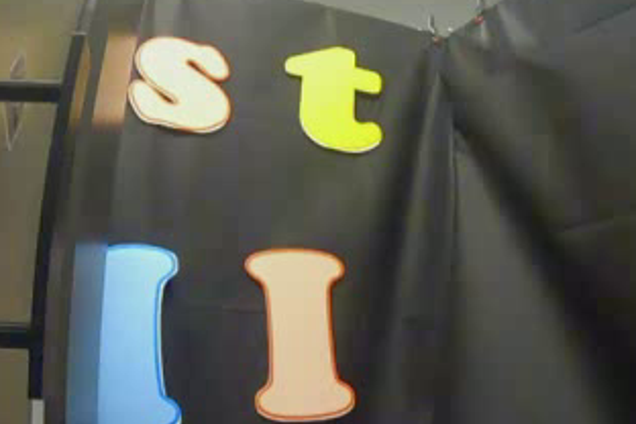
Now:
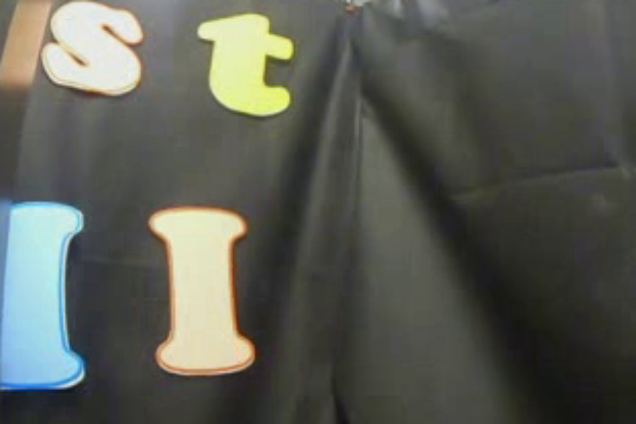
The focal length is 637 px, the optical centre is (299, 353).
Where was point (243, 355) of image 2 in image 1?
[343, 401]
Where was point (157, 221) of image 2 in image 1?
[254, 263]
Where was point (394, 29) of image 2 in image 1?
[483, 59]
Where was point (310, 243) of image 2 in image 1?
[409, 284]
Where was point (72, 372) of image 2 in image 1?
[169, 418]
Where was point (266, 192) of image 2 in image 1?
[362, 232]
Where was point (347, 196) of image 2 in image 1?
[445, 235]
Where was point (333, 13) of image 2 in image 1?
[419, 44]
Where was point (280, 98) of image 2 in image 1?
[371, 134]
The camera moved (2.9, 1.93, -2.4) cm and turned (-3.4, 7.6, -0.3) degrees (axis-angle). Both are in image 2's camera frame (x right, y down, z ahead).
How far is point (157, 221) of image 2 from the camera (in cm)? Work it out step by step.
Match in image 1: (254, 263)
Lens distortion: too large to triangulate
Depth ~ 98.4 cm
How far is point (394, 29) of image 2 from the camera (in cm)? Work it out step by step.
Match in image 1: (483, 59)
Lens distortion: too large to triangulate
Depth ~ 111.9 cm
